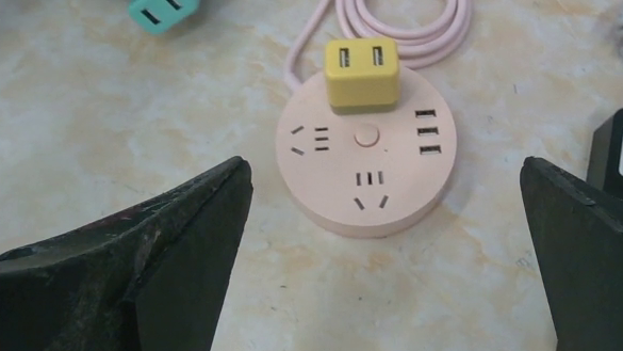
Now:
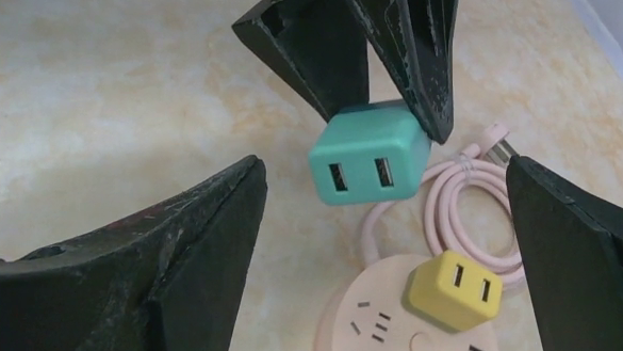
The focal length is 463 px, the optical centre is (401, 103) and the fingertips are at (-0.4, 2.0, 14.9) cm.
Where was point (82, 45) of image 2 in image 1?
out of view
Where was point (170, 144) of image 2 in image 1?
[84, 102]
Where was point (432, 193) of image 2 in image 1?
[338, 6]
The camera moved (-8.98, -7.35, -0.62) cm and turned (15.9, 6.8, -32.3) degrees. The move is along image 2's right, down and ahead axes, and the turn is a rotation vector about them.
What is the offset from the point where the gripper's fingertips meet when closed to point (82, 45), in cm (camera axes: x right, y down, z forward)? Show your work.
Match in image 1: out of view, so can't triangulate
Depth by eye ≈ 30.3 cm
Right of the camera ≈ -21.2 cm
Down from the camera ≈ -3.8 cm
Offset = (right, down, depth) - fingertips = (-21.2, -3.8, 30.3) - (-0.4, 2.0, 14.9) = (-20.8, -5.8, 15.4) cm
Between the fingers? no
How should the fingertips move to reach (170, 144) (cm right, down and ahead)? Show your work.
Match in image 1: (84, 102)
Lens distortion: small
Without the rotation = (84, 102) rotated by (-15.9, -6.8, 32.3) degrees = (24, 30)
Shift in x = 24 - 170 = -146 px
Pixels from centre = 24 - 401 = -377 px
Depth = (focal length · move right - pixels from centre · move ahead) / shift = (463 · (-8.98) - (-377) · (-0.62)) / (-146) = (-4157.74 - 233.74) / (-146) = -4391.48 / (-146) = 30.1 cm
Right of the camera ≈ -15.2 cm
Down from the camera ≈ 2.7 cm
Offset = (right, down, depth) - fingertips = (-15.2, 2.7, 30.1) - (-0.4, 2.0, 14.9) = (-14.8, 0.7, 15.2) cm
Between the fingers? no
